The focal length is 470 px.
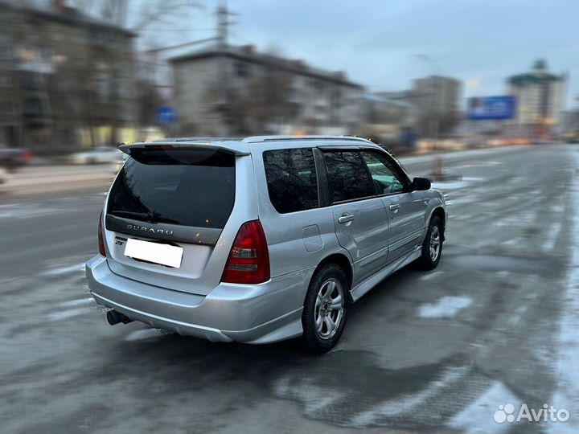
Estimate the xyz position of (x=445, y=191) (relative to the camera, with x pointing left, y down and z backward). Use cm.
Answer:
(-496, -80, -1484)

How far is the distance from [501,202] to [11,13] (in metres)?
30.5

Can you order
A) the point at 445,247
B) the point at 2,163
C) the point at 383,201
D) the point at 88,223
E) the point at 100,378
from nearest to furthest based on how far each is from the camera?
1. the point at 100,378
2. the point at 383,201
3. the point at 445,247
4. the point at 88,223
5. the point at 2,163

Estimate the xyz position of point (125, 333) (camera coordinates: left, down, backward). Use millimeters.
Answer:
(1427, 1009, -4066)

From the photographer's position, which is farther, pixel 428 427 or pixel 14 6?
pixel 14 6

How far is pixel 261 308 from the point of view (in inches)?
119

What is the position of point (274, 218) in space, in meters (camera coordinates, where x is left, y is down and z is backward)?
(0.10, 0.01, -3.16)

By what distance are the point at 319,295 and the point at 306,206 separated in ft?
2.22

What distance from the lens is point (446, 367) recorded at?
136 inches

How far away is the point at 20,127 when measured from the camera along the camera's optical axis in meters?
37.2

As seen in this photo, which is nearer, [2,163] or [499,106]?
[2,163]

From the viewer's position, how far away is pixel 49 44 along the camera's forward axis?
32.8 metres

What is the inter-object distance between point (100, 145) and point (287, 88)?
62.6ft

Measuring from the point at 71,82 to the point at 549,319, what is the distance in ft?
126

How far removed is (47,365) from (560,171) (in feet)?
83.5

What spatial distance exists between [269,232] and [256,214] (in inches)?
5.9

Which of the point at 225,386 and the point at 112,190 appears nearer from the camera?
the point at 225,386

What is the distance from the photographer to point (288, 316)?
10.7ft

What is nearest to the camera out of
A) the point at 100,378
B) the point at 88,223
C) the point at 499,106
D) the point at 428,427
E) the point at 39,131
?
the point at 428,427

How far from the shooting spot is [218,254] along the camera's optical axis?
9.87ft

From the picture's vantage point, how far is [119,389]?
3139 millimetres

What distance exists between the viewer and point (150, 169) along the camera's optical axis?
348cm

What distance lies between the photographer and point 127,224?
11.3ft
